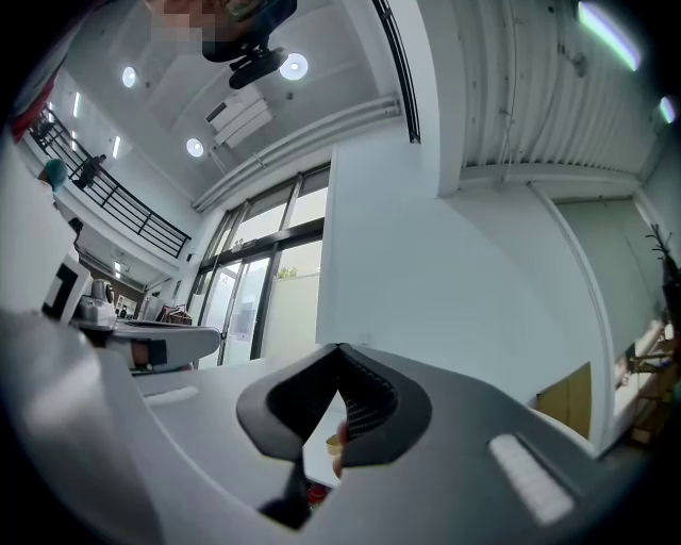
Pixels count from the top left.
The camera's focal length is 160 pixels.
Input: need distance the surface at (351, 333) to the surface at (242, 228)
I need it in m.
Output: 3.37 m
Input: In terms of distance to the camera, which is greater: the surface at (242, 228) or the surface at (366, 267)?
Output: the surface at (242, 228)
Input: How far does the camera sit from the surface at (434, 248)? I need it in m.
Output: 1.14 m
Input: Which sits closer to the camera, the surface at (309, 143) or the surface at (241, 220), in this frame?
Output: the surface at (309, 143)
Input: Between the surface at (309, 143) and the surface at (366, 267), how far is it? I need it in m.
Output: 3.13 m
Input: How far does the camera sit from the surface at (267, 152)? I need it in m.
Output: 2.91 m
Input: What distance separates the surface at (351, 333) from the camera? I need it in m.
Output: 1.08 m
